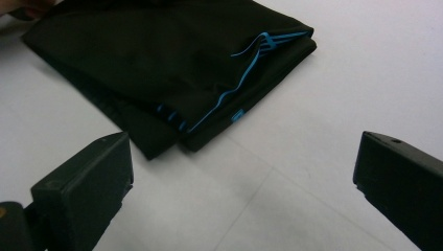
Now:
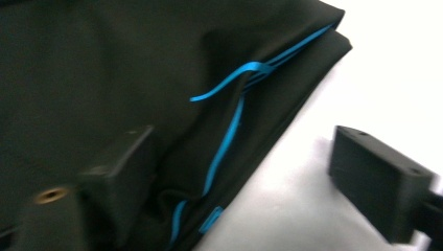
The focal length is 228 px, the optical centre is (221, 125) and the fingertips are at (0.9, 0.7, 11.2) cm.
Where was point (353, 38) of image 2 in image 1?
[318, 44]
